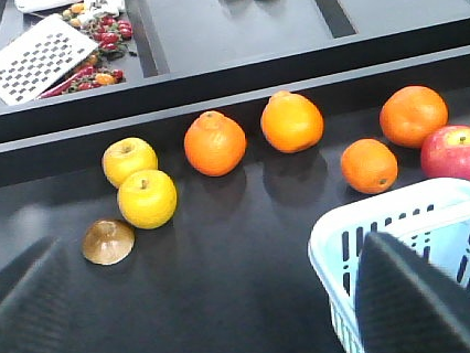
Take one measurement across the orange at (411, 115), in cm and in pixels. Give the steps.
Real size ~ 9.3 cm
Edge pixels: (388, 138), (436, 92)
Size in pixels = sqrt((436 - 388)**2 + (138 - 92)**2) = 66 px
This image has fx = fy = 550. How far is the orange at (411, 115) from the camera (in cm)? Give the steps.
Depth = focal length * real size / size in pixels = 550 * 9.3 / 66 = 77.5 cm
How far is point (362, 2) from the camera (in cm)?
119.0
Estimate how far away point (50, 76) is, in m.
1.060
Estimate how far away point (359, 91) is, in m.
0.881
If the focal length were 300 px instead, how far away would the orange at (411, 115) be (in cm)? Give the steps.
Depth = focal length * real size / size in pixels = 300 * 9.3 / 66 = 42.3 cm
